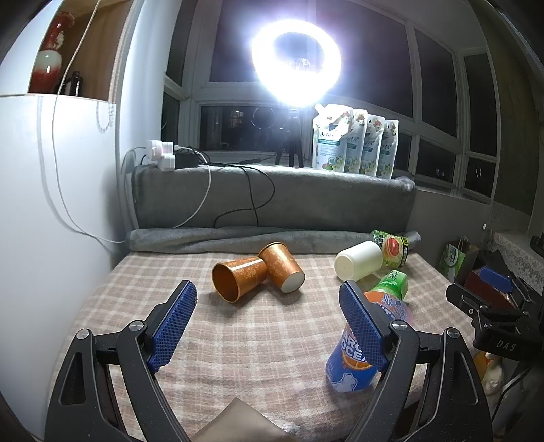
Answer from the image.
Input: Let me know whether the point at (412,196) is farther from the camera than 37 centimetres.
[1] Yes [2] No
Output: [1] Yes
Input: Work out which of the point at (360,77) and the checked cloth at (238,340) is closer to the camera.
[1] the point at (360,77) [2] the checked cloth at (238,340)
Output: [2] the checked cloth at (238,340)
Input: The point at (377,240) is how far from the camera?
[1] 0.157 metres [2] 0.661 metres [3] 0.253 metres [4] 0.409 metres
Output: [4] 0.409 metres
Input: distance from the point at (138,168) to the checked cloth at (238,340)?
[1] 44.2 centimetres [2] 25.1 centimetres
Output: [1] 44.2 centimetres
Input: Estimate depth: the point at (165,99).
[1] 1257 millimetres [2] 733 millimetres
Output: [2] 733 millimetres
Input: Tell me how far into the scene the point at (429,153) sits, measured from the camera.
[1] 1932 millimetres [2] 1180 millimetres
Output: [2] 1180 millimetres
